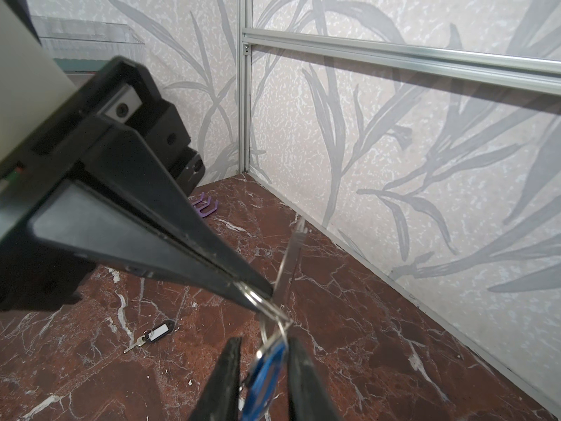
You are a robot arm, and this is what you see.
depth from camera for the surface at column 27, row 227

Roughly 2.7 inches.

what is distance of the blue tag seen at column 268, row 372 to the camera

Roughly 3.2 inches.

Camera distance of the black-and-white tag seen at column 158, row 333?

Roughly 15.2 inches.

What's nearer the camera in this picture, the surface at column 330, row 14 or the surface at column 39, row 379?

The surface at column 39, row 379.

